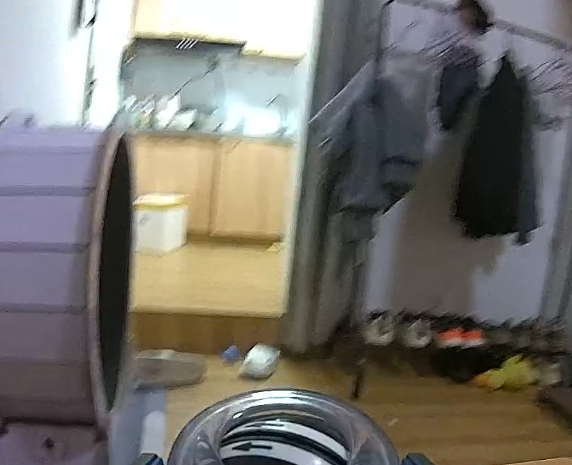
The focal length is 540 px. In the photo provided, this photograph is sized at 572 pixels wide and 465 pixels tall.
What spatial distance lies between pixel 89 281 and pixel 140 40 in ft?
10.046

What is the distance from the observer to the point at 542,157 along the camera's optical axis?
86.36 inches

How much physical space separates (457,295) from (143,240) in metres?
1.883

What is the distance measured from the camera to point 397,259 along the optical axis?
217.3 centimetres

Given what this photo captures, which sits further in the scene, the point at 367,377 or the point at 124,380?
the point at 367,377

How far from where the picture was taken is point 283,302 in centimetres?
235.9

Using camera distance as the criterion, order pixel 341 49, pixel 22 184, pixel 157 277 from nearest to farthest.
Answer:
pixel 22 184, pixel 341 49, pixel 157 277

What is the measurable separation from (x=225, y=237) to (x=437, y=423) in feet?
7.333

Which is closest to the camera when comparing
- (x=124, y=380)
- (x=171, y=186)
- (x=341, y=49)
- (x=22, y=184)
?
(x=22, y=184)

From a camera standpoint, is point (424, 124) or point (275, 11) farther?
point (275, 11)

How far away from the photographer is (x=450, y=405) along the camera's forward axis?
72.01 inches

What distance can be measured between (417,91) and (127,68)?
226.4cm

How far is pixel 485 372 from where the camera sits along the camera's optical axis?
2.027 metres

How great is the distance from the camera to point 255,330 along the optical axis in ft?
7.110

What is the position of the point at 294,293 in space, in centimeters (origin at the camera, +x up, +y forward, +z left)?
(-23.9, 208.6, -3.2)

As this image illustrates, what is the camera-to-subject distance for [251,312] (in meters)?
2.186

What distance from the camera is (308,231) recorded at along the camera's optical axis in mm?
2048

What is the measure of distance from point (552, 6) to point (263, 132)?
2320mm

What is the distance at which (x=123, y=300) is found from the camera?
1644 mm

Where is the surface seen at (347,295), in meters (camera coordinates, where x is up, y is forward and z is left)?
(-0.236, 2.018, -0.236)

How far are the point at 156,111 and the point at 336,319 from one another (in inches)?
87.84

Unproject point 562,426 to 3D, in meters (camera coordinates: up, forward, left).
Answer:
(-0.673, 1.689, -1.034)

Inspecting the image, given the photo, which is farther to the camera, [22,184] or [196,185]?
[196,185]
